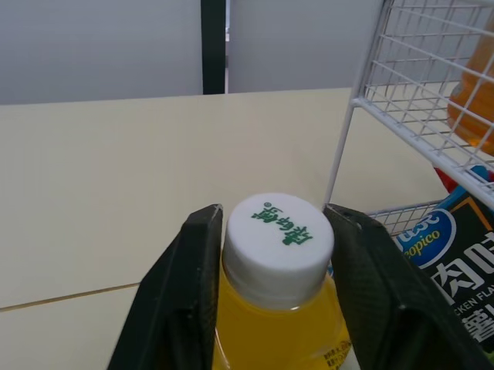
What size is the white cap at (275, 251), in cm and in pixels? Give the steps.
Actual size ~ 3.2 cm
Opposite edges: (262, 306), (290, 196)
Size in the image = sqrt((290 - 262)**2 + (306 - 196)**2) = 114 px
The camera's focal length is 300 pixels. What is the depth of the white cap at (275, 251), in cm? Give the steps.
Distance from the camera = focal length * actual size / size in the image = 300 * 3.2 / 114 = 8.4 cm
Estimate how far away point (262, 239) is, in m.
0.077
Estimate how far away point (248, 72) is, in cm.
70.4
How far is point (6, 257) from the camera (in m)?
0.252
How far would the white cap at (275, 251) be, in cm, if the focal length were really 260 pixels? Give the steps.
Distance from the camera = focal length * actual size / size in the image = 260 * 3.2 / 114 = 7.3 cm
